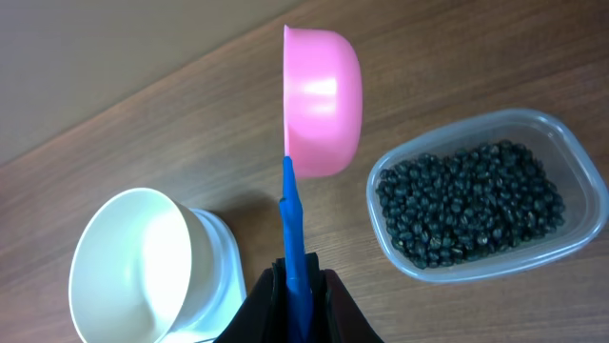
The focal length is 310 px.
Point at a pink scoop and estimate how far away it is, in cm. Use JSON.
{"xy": [322, 75], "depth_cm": 12.8}
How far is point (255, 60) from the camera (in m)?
0.458
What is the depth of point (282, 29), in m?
0.454
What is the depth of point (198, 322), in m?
0.346
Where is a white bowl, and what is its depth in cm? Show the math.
Position in the image: (145, 281)
Edges: (71, 265), (216, 265)
Span in the image = 216 - 71 = 145 px
True span ~ 16.5 cm
Distance = focal length * true span / span in the image = 310 * 16.5 / 145 = 35.3 cm
